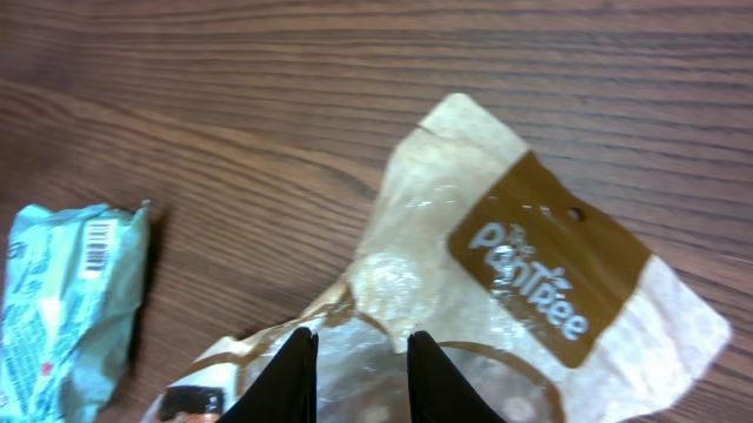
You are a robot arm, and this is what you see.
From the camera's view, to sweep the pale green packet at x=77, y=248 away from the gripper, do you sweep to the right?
No

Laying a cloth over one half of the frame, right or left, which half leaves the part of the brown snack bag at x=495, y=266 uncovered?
Left

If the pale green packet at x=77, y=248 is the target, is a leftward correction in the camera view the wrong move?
No

